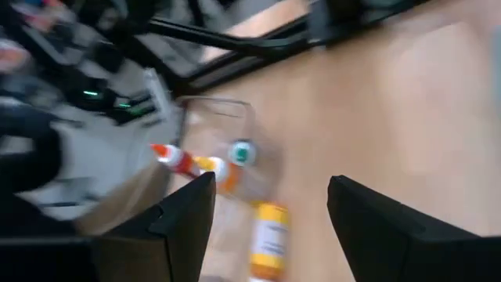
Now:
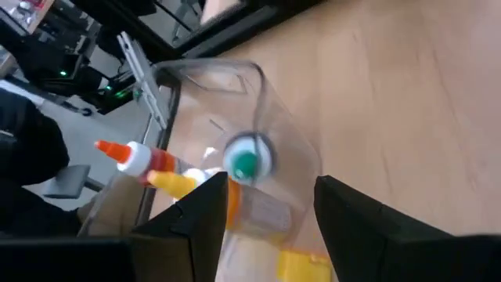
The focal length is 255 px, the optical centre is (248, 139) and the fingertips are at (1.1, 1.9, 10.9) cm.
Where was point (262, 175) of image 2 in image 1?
[251, 160]
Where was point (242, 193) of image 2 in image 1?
[239, 170]
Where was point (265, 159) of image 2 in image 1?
[253, 154]
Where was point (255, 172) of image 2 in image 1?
[247, 158]
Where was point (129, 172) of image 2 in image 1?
[169, 164]
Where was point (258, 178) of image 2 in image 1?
[249, 162]
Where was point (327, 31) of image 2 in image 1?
[295, 76]
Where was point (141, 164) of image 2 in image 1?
[176, 159]
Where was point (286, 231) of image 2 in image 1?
[263, 196]
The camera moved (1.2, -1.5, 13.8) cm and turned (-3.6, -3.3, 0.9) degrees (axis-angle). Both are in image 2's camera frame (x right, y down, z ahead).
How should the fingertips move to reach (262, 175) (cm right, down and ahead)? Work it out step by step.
Same point in image 1: (251, 160)
Lens distortion: small
Without the rotation = (251, 160) rotated by (3.6, 3.3, -0.9) degrees = (266, 144)
Disparity in y = 144 - 175 = -31 px
Pixels from centre = 144 - 139 = 5 px
Depth = (focal length × move down - pixels from centre × move ahead) / disparity = (255 × (-1.5) - 5 × 13.8) / (-31) = (-382.5 - 69) / (-31) = -451.5 / (-31) = 14.6 cm
Right of the camera = (x - centre x) × depth / focal length = (262 - 248) × 14.6 / 255 = 0.8 cm
Down from the camera = (y - centre y) × depth / focal length = (175 - 139) × 14.6 / 255 = 2.1 cm
From the fingertips = (right, down, depth) - fingertips = (0.8, 2.1, 14.6) - (1.1, 1.9, 10.9) = (-0.3, 0.2, 3.7) cm
Between the fingers? no
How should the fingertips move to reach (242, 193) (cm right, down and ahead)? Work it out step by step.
Same point in image 1: (239, 170)
Lens distortion: small
Without the rotation = (239, 170) rotated by (3.6, 3.3, -0.9) degrees = (254, 154)
Disparity in y = 154 - 193 = -39 px
Pixels from centre = 154 - 139 = 15 px
Depth = (focal length × move down - pixels from centre × move ahead) / disparity = (255 × (-1.5) - 15 × 13.8) / (-39) = (-382.5 - 207) / (-39) = -589.5 / (-39) = 15.1 cm
Right of the camera = (x - centre x) × depth / focal length = (242 - 248) × 15.1 / 255 = -0.4 cm
Down from the camera = (y - centre y) × depth / focal length = (193 - 139) × 15.1 / 255 = 3.2 cm
From the fingertips = (right, down, depth) - fingertips = (-0.4, 3.2, 15.1) - (1.1, 1.9, 10.9) = (-1.5, 1.3, 4.2) cm
Between the fingers? no
